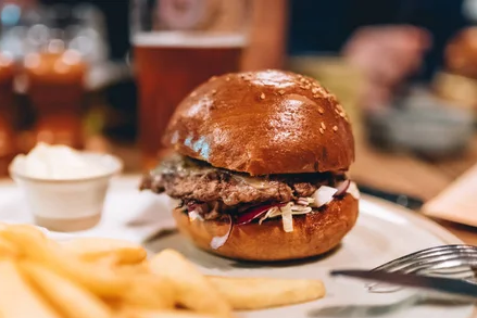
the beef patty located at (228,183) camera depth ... 50.8 centimeters
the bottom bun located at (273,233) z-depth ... 50.1 centimeters
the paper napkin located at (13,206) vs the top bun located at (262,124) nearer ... the top bun
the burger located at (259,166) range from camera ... 49.3 centimeters
